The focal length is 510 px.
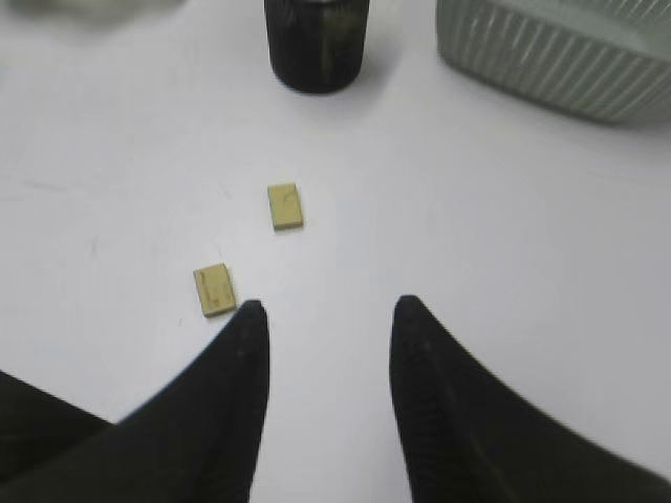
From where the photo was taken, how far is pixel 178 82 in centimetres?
42.5

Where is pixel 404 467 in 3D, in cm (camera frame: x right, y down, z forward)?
(3.9, 13.8, 30.3)

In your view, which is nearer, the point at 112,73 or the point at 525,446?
the point at 525,446

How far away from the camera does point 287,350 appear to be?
0.329 metres

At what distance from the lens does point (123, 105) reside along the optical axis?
412mm

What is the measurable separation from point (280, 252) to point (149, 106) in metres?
0.168

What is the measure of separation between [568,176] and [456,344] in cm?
34.4

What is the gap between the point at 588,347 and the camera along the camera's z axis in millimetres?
337

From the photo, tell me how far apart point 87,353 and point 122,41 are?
269mm

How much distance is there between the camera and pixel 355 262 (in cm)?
35.7

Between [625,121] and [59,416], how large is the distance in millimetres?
462

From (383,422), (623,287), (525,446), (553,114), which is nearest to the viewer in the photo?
(525,446)

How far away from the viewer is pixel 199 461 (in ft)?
0.200

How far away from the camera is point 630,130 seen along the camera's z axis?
42.0 centimetres

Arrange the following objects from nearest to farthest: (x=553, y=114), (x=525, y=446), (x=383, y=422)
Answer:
(x=525, y=446)
(x=383, y=422)
(x=553, y=114)

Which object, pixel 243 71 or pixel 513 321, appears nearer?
pixel 513 321

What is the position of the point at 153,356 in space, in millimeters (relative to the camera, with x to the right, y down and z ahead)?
(-116, 78, 325)

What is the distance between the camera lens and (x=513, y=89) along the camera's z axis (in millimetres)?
417

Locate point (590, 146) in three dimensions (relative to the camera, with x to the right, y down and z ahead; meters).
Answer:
(0.200, -0.068, 0.411)

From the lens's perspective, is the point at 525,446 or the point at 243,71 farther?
the point at 243,71

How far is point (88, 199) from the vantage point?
37.2 centimetres

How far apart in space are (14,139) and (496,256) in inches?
14.55

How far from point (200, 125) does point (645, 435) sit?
0.372 metres
